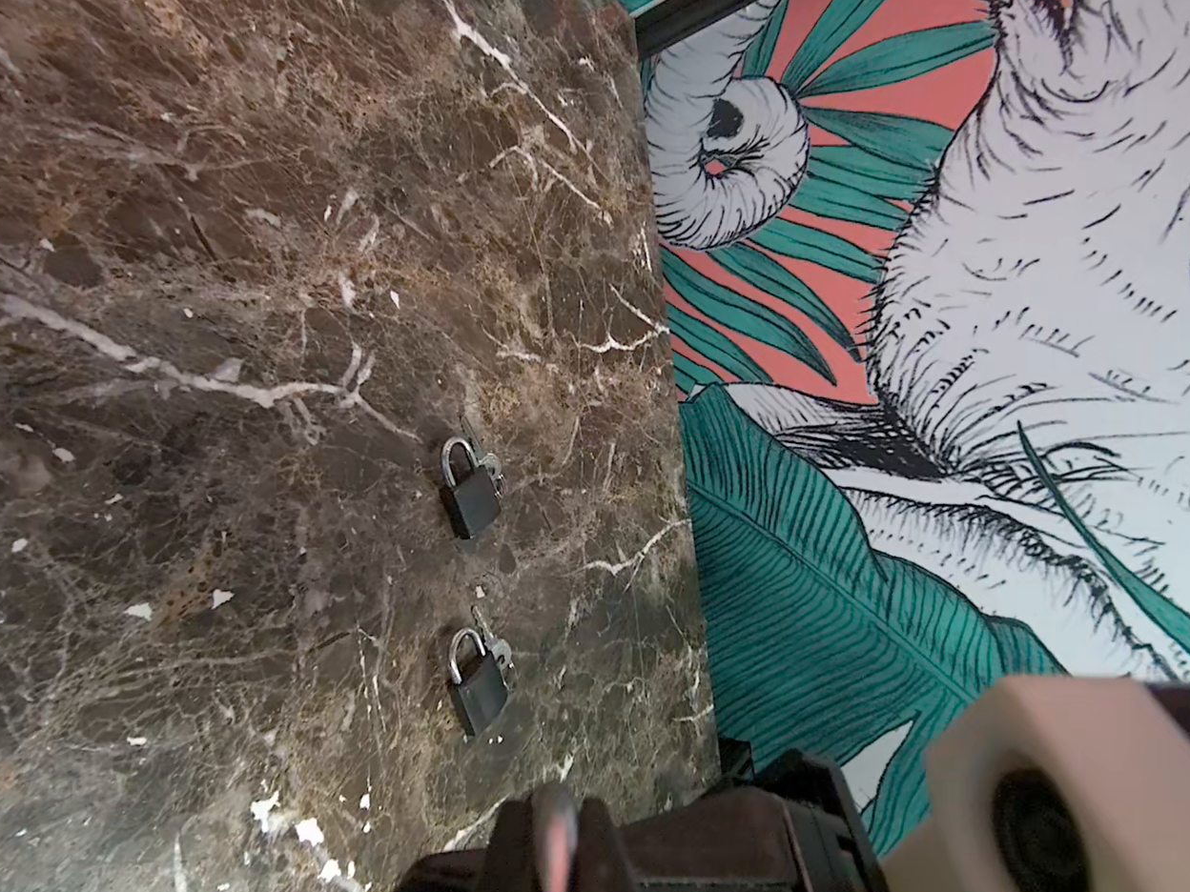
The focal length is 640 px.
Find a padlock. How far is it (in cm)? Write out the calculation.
Position in the image: (468, 493)
Opposite edges: (463, 438), (475, 537)
Size in the image = √((475 − 463)² + (537 − 438)²) = 100 px
Real size ≈ 5.3 cm
Distance from the camera = focal length × real size / size in the image = 640 × 5.3 / 100 = 33.9 cm
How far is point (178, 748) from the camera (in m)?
0.23
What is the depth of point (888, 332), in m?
0.59
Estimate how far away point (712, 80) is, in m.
0.68
